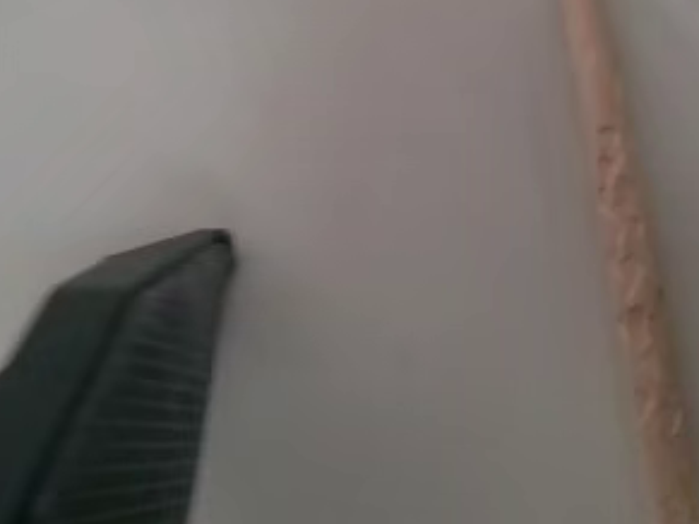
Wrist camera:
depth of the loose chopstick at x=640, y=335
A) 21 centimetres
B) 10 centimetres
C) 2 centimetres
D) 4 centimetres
B
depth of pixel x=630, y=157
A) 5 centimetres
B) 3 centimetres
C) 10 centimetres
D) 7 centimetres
C
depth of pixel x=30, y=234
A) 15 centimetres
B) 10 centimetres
B
